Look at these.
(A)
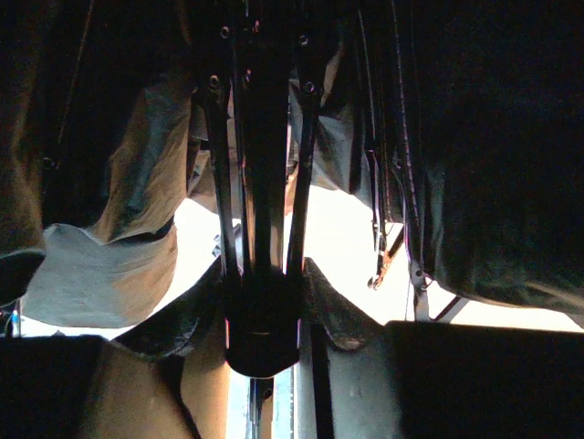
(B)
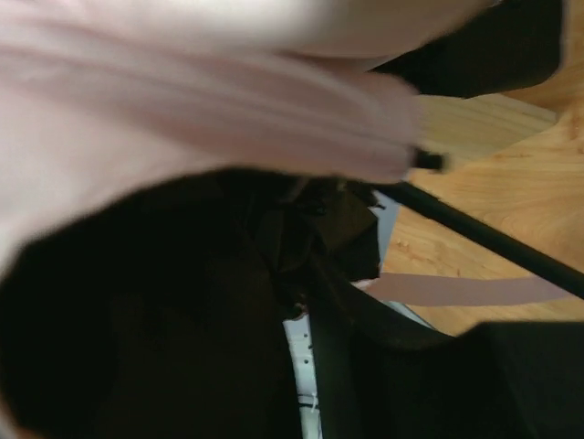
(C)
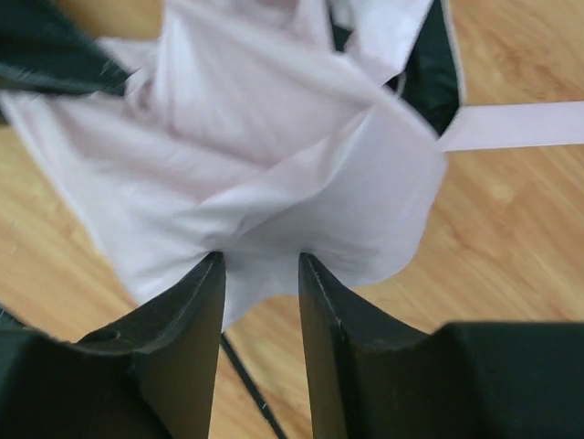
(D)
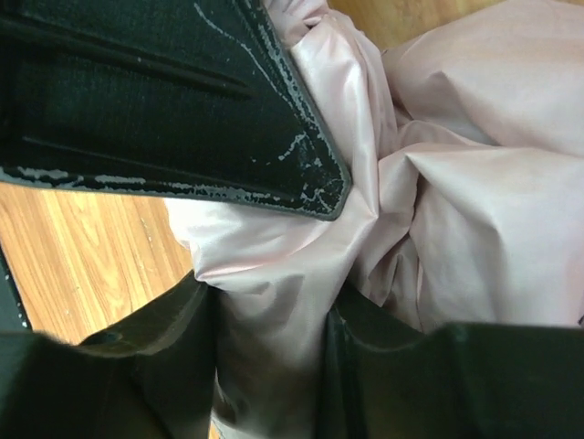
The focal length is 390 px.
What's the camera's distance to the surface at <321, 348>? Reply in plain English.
The camera is 10.0 centimeters from the surface at <321, 348>.

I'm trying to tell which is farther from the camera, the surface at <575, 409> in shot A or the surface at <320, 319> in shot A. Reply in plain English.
The farther one is the surface at <320, 319> in shot A.

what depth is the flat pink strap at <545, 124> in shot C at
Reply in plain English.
Approximately 29.0 centimeters.

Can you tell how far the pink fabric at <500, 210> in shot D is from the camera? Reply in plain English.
9.6 centimeters or so.

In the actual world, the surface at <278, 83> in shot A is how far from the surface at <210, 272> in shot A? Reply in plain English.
About 5.8 centimeters apart.

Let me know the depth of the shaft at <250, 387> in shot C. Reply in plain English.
The camera is 29.2 centimeters from the shaft at <250, 387> in shot C.

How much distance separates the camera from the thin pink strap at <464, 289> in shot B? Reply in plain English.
Depth: 53.2 centimeters.

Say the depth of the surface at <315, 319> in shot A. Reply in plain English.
The camera is 8.7 centimeters from the surface at <315, 319> in shot A.

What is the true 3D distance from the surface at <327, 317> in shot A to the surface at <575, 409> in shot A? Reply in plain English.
About 5.7 centimeters, straight-line.

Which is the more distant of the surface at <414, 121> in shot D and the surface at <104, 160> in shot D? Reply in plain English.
The surface at <414, 121> in shot D is farther.

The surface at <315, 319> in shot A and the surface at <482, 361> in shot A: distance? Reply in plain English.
Straight line: 5.5 centimeters.

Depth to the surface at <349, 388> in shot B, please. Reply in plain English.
I'd say 9.0 centimeters.

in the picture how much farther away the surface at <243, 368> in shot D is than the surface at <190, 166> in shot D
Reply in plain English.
It's 3.6 centimeters farther away.

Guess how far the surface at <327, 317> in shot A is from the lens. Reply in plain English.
I'd estimate 8.7 centimeters.

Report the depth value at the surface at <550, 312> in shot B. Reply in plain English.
Its depth is about 40.9 centimeters.

